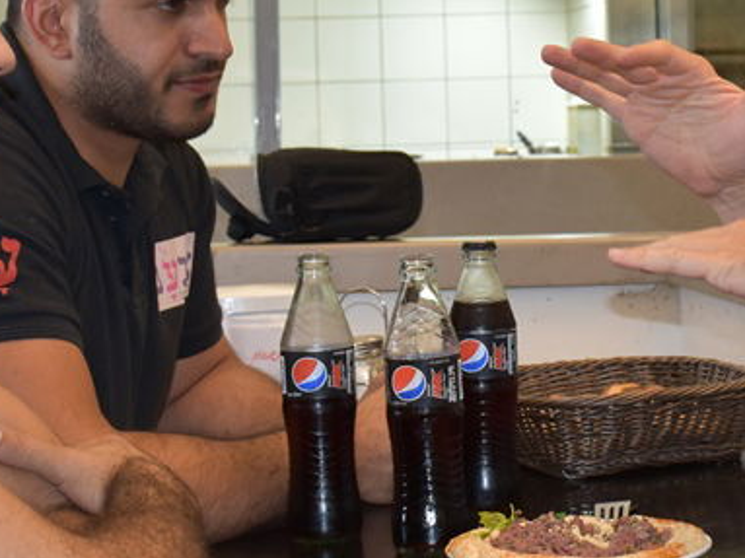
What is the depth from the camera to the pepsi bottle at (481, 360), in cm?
194.0
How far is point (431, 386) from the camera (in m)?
1.774
